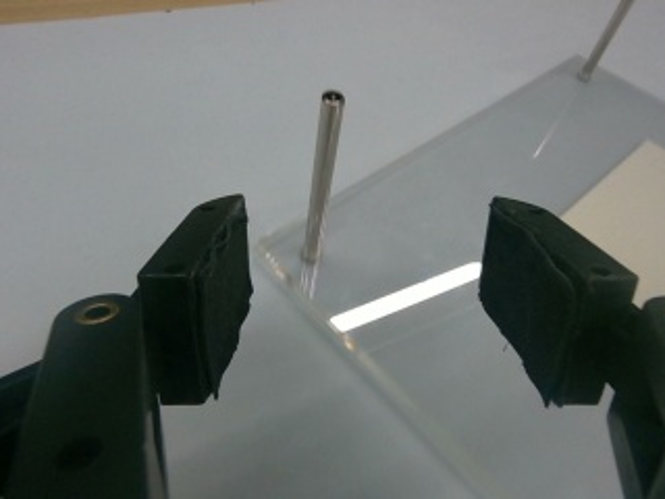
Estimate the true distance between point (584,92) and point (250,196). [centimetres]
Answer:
21.2 centimetres.
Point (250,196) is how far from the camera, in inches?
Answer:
7.2 inches.
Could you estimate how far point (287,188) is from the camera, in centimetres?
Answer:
18.8 centimetres.
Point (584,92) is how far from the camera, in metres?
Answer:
0.264 metres.
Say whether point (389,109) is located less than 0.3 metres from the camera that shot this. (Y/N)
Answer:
Y.
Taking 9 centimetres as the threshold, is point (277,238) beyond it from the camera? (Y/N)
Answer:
Y.
